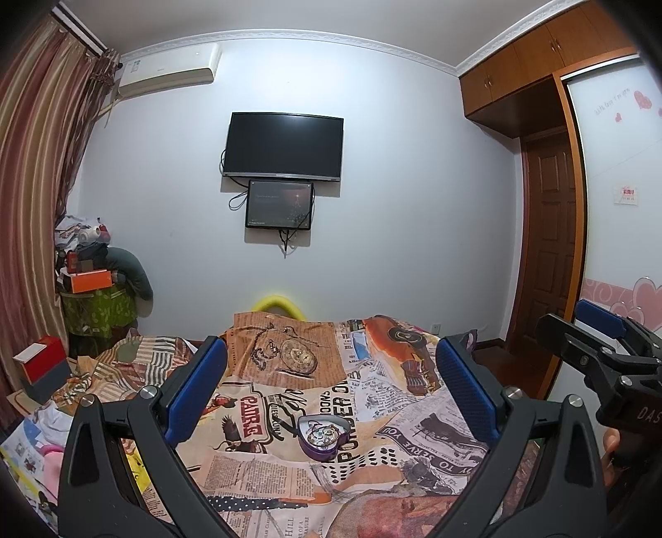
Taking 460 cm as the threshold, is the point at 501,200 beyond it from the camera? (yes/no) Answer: No
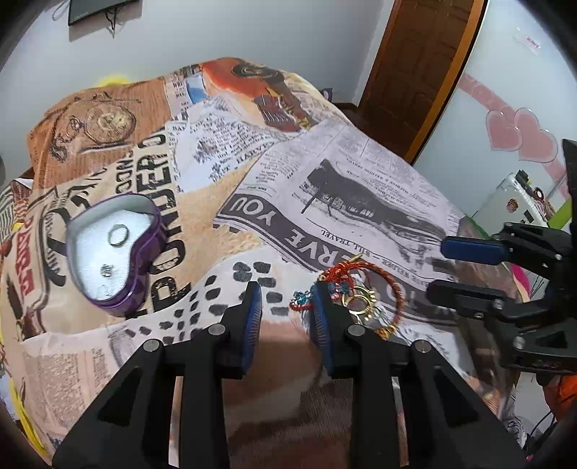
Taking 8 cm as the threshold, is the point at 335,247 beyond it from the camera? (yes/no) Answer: Yes
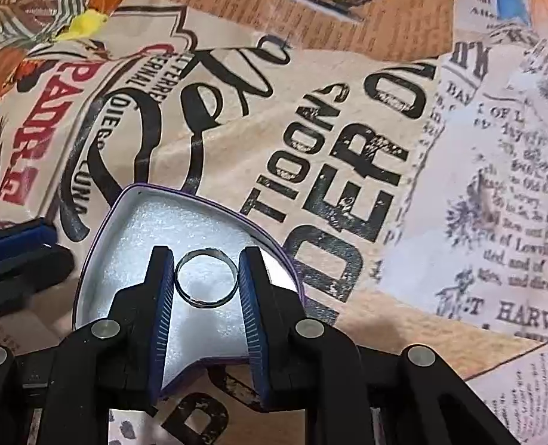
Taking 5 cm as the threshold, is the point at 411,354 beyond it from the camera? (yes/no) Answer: Yes
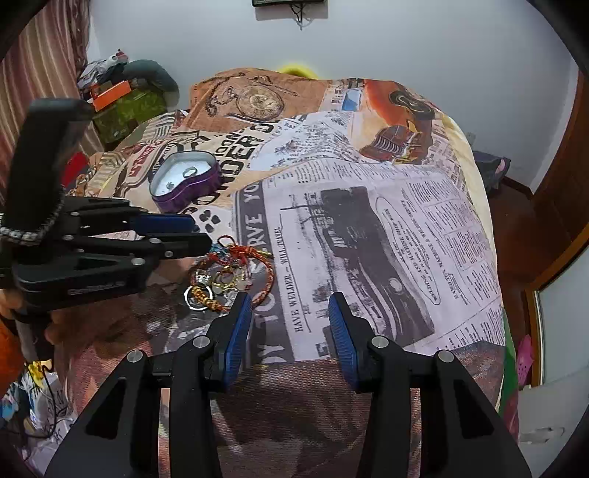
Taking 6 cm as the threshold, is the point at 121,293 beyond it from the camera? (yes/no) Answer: Yes
